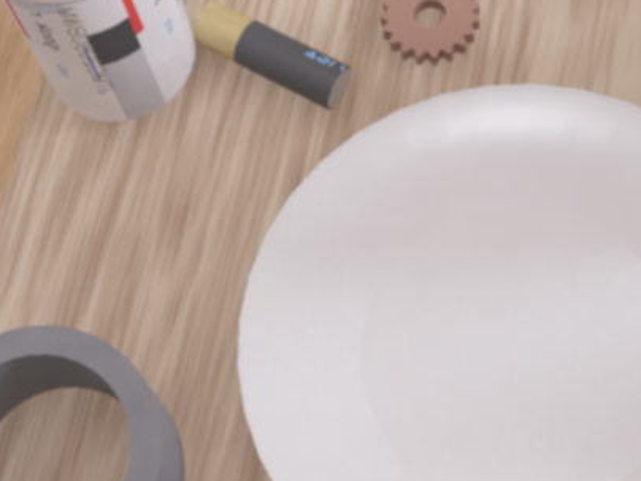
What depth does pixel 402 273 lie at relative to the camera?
0.61m

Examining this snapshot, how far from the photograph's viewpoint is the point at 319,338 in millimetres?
602

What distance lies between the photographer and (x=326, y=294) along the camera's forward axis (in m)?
0.61

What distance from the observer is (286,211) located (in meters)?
0.61

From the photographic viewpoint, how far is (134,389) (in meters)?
0.56

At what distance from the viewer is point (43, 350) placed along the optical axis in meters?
0.57

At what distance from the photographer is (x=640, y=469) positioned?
1.890ft

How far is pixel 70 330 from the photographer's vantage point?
0.57 meters
